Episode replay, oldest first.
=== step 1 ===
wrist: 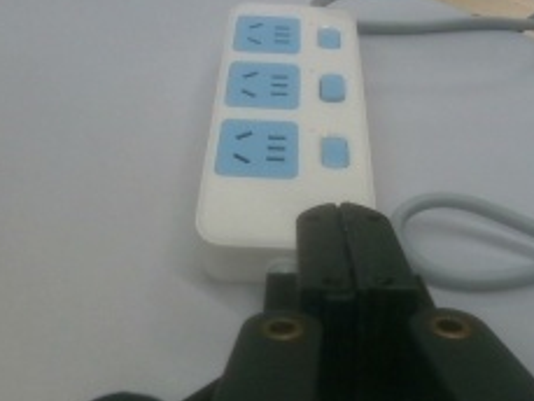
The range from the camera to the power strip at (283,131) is 9 inches.
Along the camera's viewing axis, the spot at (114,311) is 8 inches out.
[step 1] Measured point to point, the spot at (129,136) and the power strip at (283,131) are 3 inches apart.
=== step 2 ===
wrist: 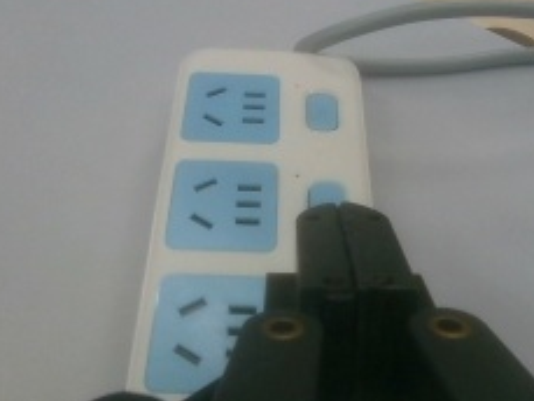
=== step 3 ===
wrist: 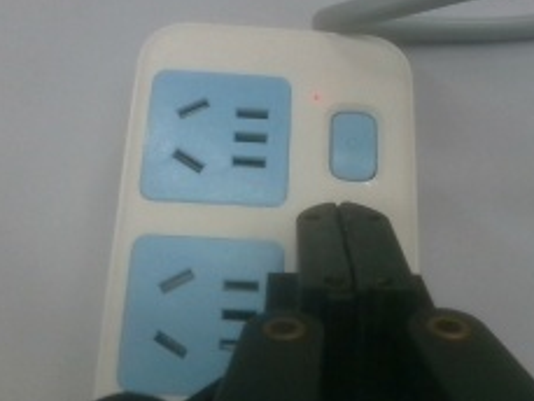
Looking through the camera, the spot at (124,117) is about 6 inches away.
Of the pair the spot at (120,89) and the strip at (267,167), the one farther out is the spot at (120,89).
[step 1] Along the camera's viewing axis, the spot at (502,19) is 13 inches out.
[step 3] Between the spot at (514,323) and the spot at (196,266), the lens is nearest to the spot at (196,266).
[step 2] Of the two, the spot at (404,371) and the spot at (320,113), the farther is the spot at (320,113).
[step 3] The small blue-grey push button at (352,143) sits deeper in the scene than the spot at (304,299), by 2 inches.
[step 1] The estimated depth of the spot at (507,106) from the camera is 11 inches.
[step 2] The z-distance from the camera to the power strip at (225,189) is 7 inches.
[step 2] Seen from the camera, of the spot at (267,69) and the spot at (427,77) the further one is the spot at (427,77).
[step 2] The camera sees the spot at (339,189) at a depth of 7 inches.
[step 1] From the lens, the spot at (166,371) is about 7 inches away.
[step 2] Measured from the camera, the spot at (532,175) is 8 inches away.
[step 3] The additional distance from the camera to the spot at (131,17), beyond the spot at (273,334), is 4 inches.
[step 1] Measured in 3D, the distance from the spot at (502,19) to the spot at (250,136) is 8 inches.
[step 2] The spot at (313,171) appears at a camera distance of 7 inches.
